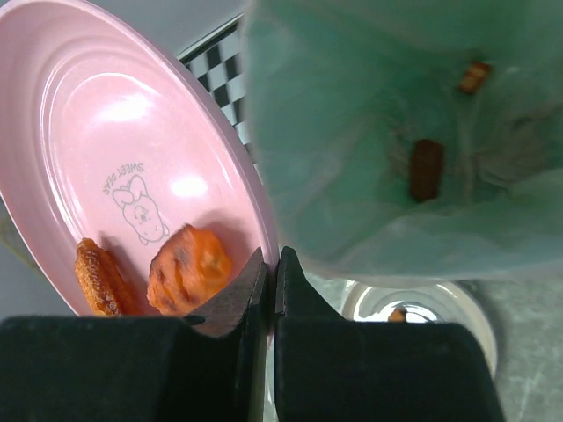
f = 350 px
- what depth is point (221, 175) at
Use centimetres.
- 14.6 cm.
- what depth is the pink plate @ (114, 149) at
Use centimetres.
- 17.4 cm.
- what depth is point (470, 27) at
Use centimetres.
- 33.4 cm.
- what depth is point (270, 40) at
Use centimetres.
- 24.1 cm.
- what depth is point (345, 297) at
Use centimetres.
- 48.9 cm.
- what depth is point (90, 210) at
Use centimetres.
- 20.4 cm.
